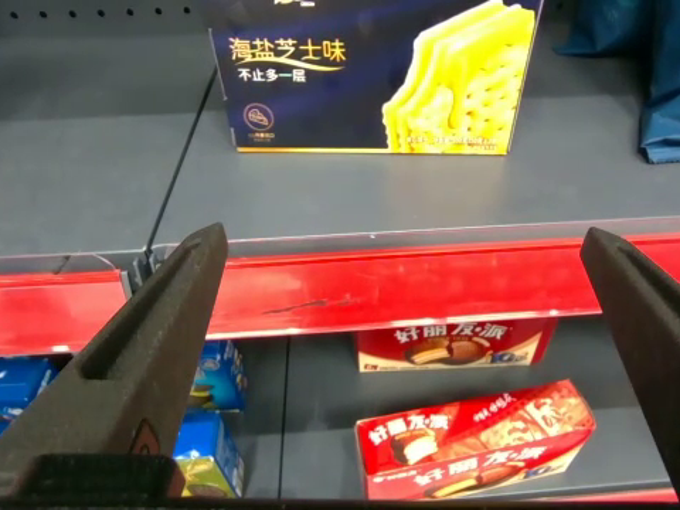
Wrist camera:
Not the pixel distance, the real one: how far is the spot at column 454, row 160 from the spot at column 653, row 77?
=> Around 0.152 m
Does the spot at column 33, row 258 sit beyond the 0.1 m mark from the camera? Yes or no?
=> Yes
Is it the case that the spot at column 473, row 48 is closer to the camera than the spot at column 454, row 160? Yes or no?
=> Yes
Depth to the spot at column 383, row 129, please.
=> Around 0.277 m
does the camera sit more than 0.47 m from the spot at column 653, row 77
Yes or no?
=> No
